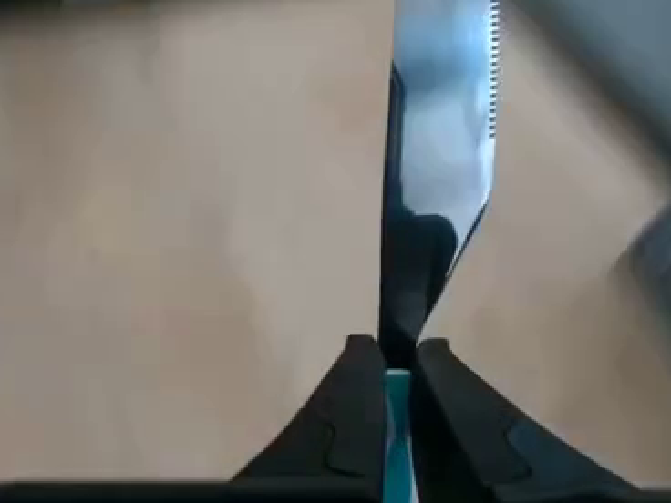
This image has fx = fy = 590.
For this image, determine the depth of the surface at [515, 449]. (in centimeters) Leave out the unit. 6.6
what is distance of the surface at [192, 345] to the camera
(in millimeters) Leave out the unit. 284
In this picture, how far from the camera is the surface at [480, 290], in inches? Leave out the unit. 12.7
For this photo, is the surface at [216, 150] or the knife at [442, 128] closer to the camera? knife at [442, 128]
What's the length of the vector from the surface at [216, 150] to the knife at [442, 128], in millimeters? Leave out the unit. 272
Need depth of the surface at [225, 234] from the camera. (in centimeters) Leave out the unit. 31.9
